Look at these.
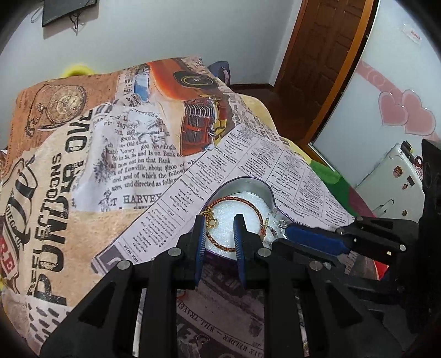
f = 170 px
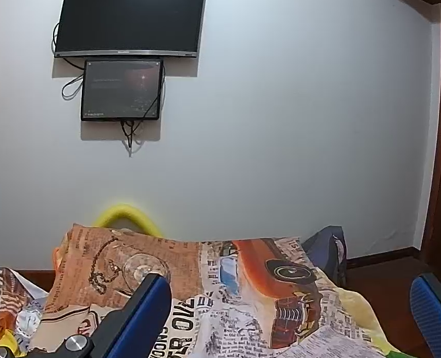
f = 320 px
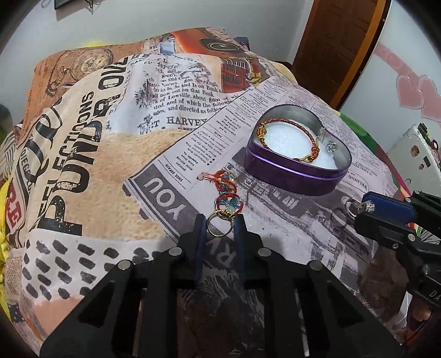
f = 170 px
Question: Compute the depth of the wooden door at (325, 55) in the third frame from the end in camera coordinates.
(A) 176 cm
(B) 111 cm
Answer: B

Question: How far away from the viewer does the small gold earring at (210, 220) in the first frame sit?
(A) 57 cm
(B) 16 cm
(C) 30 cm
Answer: B

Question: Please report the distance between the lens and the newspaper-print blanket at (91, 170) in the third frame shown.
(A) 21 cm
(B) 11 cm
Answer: B

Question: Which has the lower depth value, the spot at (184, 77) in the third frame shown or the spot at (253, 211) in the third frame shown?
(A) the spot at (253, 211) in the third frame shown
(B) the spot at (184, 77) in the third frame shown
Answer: A

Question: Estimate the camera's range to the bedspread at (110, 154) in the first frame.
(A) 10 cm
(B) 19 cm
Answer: B

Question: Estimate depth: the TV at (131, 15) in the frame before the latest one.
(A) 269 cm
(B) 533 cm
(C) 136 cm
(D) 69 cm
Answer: C

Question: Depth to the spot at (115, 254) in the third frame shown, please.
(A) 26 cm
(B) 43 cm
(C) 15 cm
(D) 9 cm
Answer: D

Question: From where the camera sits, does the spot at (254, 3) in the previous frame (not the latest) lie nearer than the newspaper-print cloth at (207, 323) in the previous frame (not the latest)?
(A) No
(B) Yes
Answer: A

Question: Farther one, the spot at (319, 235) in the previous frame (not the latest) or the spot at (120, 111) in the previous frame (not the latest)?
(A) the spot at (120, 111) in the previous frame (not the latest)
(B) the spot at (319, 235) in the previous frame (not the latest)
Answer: B

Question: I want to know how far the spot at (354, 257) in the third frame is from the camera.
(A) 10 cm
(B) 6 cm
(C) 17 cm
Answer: A

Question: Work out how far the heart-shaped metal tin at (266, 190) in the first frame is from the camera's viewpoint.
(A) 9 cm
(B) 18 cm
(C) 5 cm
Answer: B

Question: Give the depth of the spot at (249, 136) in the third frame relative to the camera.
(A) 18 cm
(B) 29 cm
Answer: A

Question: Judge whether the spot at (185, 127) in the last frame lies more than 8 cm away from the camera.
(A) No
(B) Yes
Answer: B

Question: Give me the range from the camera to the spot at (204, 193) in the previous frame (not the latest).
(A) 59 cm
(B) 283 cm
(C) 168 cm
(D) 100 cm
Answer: C

